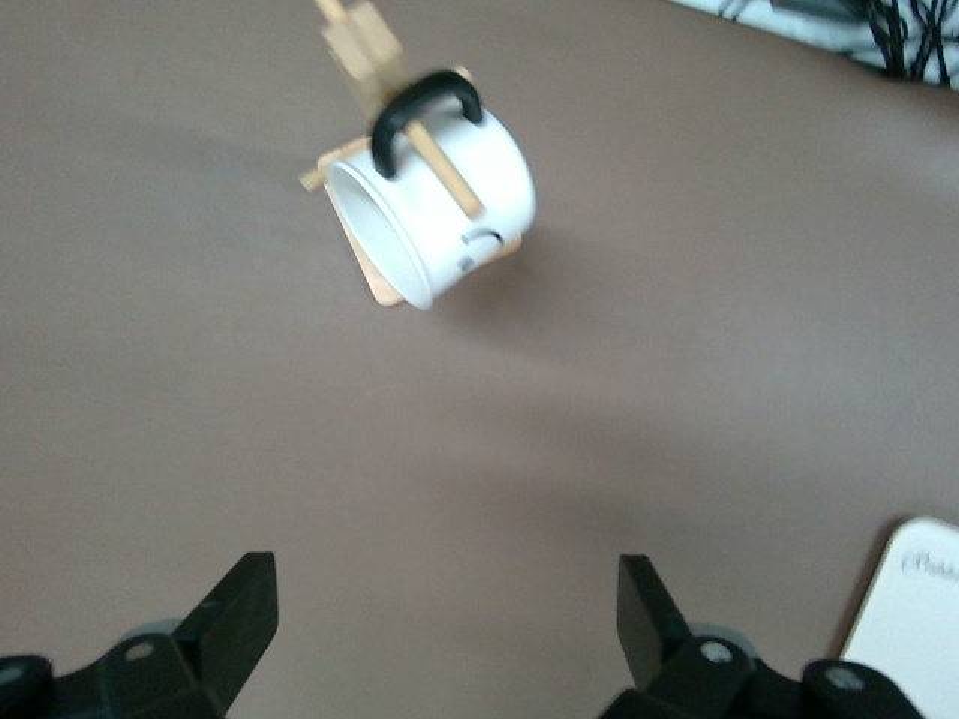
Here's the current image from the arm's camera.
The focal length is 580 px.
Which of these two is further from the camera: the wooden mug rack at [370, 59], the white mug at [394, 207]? the white mug
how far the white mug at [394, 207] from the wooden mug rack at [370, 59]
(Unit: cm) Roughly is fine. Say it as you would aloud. seven centimetres
